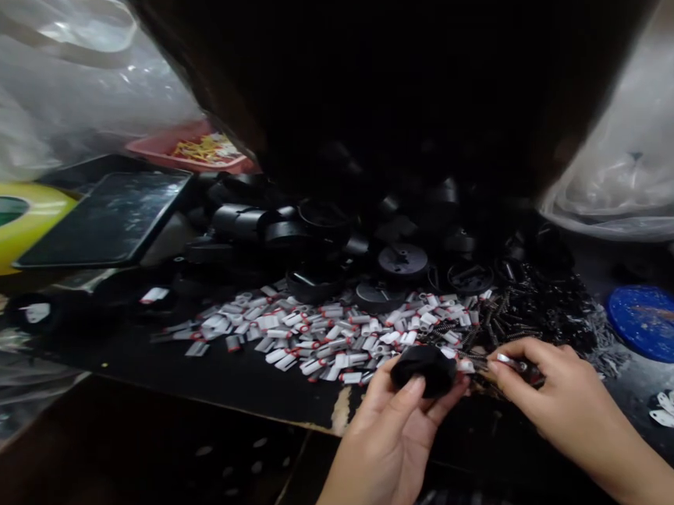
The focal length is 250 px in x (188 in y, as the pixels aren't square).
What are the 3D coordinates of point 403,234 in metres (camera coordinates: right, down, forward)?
(0.068, -0.028, 0.284)

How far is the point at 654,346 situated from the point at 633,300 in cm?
7.7

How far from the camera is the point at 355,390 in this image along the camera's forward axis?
0.804 ft

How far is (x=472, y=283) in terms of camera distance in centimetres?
24.9

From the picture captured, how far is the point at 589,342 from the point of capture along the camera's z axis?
0.185 metres

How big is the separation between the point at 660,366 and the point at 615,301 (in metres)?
0.104

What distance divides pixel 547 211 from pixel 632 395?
0.302m

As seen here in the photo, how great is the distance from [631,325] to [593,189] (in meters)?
0.237

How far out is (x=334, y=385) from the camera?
25.2 cm

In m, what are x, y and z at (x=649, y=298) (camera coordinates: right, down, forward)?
(0.387, 0.083, 0.192)

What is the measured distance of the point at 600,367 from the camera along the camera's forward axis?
0.567 ft

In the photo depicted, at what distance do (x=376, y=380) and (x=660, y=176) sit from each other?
0.448 metres

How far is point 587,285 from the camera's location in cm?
23.7

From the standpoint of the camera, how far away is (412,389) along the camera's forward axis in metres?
0.180

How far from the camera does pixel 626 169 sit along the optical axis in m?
0.201

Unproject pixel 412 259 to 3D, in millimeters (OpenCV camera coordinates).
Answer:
(68, 9, 246)

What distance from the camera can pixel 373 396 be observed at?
20.2 cm

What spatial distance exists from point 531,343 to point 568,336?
9.7cm
